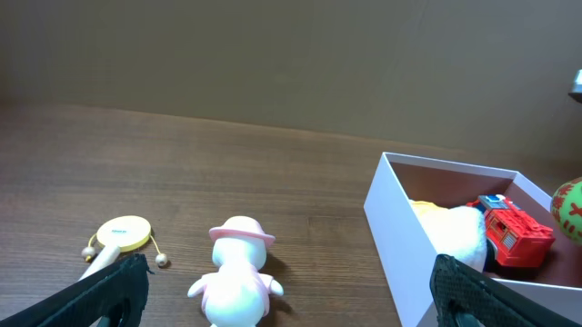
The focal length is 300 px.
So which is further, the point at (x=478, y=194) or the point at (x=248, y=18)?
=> The point at (x=248, y=18).
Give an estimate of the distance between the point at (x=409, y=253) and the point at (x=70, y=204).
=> 37.6 centimeters.
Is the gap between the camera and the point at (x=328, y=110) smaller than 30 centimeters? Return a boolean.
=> False
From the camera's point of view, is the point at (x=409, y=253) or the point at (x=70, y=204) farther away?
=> The point at (x=70, y=204).
